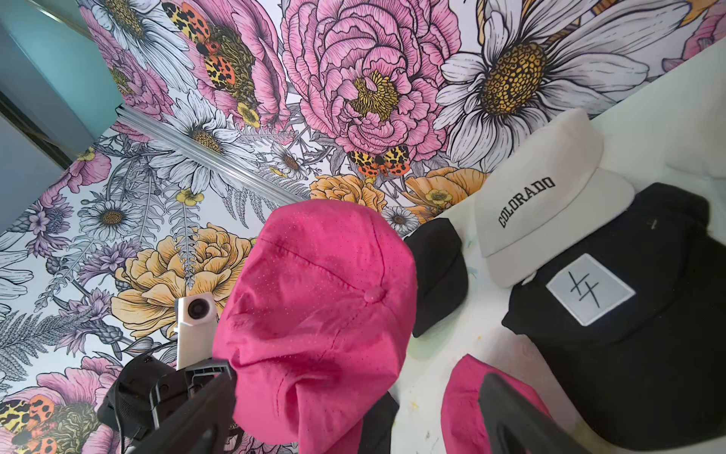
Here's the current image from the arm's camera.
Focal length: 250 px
[INFO] planar gripper move to the hot pink cap near (462,420) (mm): right: 114 / down: 199
[INFO] tool tip to the hot pink cap near (462,420) along axis (mm): 102
